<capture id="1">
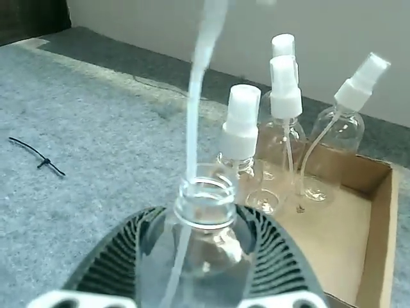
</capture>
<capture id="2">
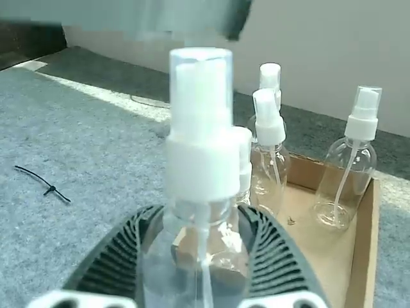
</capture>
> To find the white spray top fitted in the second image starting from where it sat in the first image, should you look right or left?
right
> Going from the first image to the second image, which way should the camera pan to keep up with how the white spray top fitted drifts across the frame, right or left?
right
